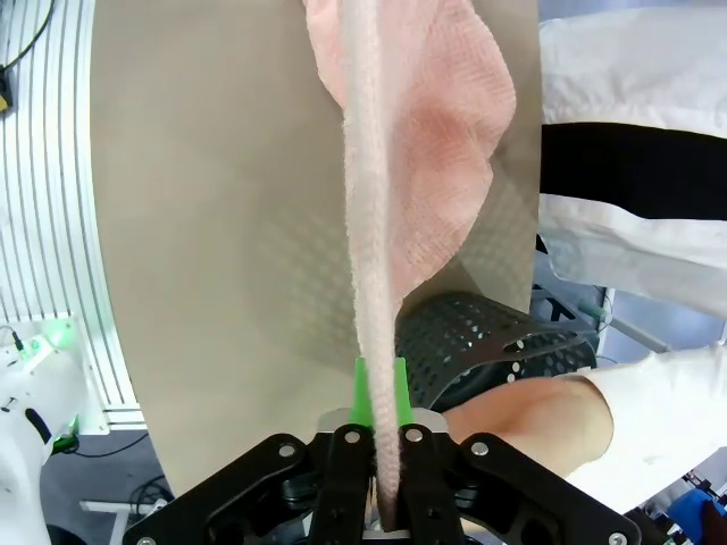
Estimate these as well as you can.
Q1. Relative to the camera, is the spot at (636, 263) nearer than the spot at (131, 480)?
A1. yes

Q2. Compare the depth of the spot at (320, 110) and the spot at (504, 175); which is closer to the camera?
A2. spot at (320, 110)

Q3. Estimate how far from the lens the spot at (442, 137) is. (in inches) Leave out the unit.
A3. 17.0

